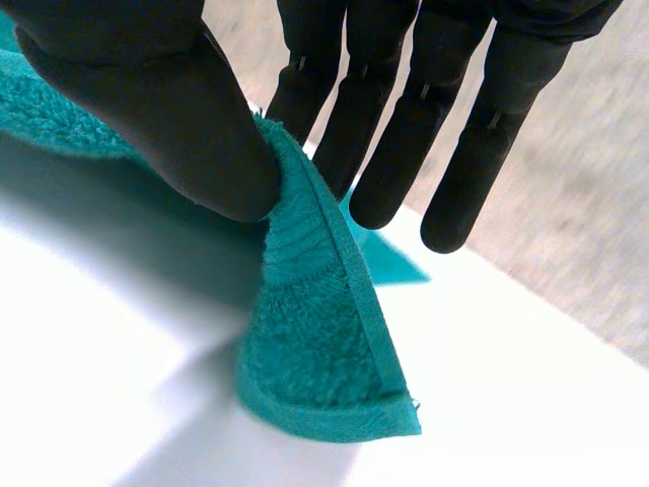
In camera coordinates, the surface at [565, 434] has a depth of 279 mm.
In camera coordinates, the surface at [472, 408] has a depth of 251 mm.
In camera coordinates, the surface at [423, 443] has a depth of 204 mm.
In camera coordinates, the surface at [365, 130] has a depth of 152 mm.
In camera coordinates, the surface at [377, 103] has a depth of 148 mm.
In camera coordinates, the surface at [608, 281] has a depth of 520 mm.
